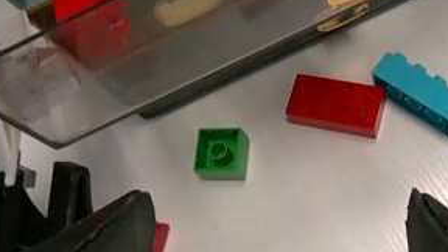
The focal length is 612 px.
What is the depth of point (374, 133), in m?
0.42
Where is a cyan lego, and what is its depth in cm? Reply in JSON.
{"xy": [418, 92], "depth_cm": 39.9}
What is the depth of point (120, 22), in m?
0.23
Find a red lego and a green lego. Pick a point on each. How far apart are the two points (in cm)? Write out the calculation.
Red lego: at (334, 104), depth ≈ 42.2 cm
Green lego: at (218, 150), depth ≈ 43.1 cm
Offset across the image ≈ 8.8 cm
Depth offset = 43.1 - 42.2 = 0.9 cm
Distance = √(offset across the image² + depth offset²) = √(8.8² + 0.9²) = 8.8 cm
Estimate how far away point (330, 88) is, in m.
0.43
